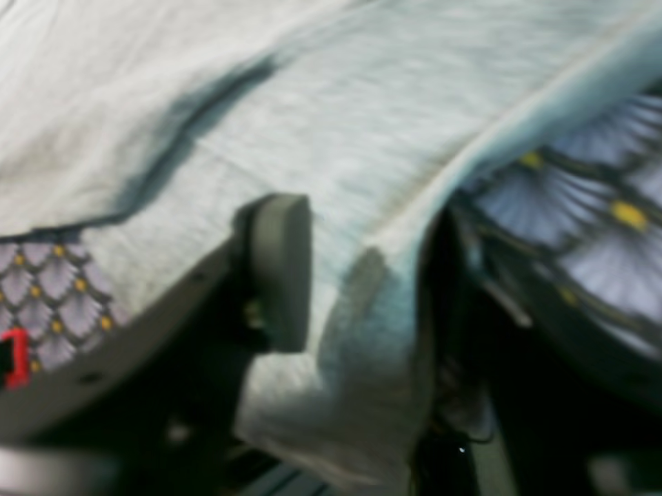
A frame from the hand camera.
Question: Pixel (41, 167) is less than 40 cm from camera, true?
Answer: yes

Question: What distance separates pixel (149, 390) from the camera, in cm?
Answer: 6 cm

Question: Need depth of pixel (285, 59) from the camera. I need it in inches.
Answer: 6 in

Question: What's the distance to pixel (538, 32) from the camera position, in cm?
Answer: 10 cm

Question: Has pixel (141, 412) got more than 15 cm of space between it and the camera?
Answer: no

